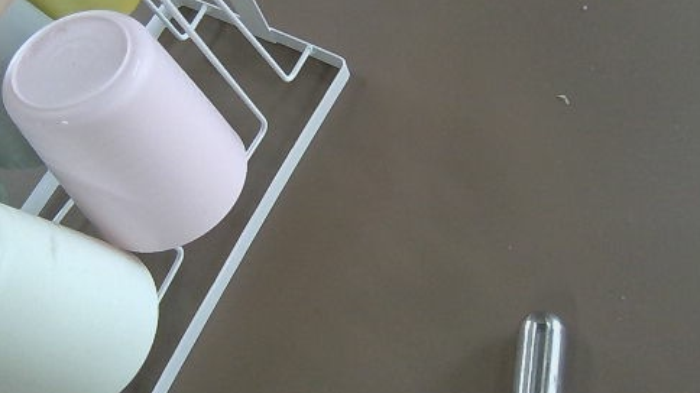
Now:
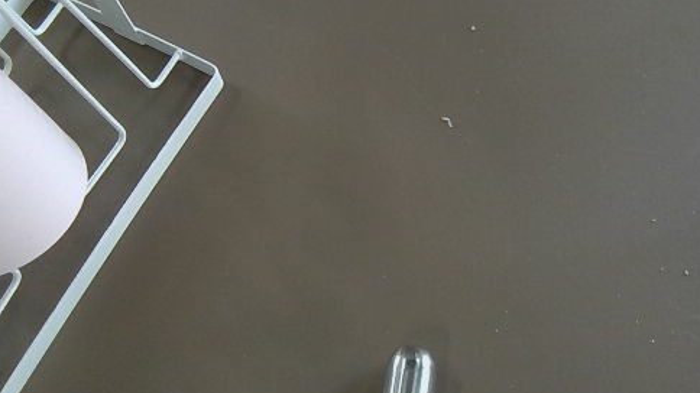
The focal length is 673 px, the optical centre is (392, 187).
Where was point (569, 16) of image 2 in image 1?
out of view
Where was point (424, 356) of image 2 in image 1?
[554, 320]
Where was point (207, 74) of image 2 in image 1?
[335, 67]
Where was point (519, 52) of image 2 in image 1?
[633, 28]
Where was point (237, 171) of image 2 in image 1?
[367, 154]
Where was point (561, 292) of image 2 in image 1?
[687, 259]
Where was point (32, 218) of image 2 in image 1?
[208, 195]
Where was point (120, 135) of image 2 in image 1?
[262, 124]
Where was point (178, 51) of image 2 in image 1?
[308, 46]
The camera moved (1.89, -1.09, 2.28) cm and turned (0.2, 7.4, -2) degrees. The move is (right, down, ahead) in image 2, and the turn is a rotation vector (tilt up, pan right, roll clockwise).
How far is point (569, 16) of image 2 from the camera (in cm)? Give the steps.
In image 1: out of view, so can't triangulate
Depth by eye: about 40.3 cm
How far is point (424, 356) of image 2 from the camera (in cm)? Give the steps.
In image 1: (554, 320)
Lens distortion: small
Without the rotation = (554, 320) rotated by (-0.2, -7.4, 2) degrees = (460, 323)
Disparity in x = 460 - 424 = 36 px
Pixels from centre = 460 - 392 = 68 px
Depth = (focal length * move right - pixels from centre * move ahead) / disparity = (673 * 1.89 - 68 * 2.28) / 36 = (1271.97 - 155.04) / 36 = 1116.93 / 36 = 31.0 cm
